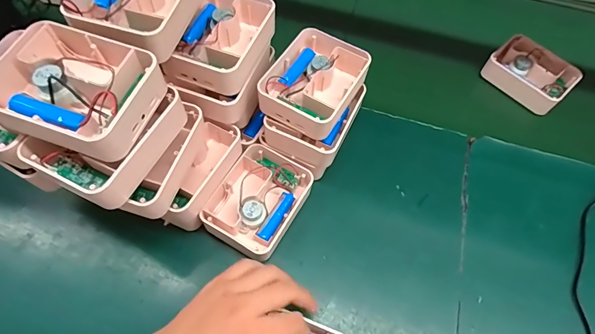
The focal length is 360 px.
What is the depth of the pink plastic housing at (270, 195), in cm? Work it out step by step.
Edges: (285, 157), (230, 246)
Actual size ≈ 13.4 cm
Apparent size = √((285 - 230)² + (246 - 157)²) = 105 px
Distance from the camera = focal length × actual size / apparent size = 360 × 13.4 / 105 = 45.9 cm
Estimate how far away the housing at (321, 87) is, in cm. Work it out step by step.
Edges: (340, 39), (283, 124)
Actual size ≈ 12.6 cm
Apparent size = √((340 - 283)² + (124 - 39)²) = 102 px
Distance from the camera = focal length × actual size / apparent size = 360 × 12.6 / 102 = 44.5 cm
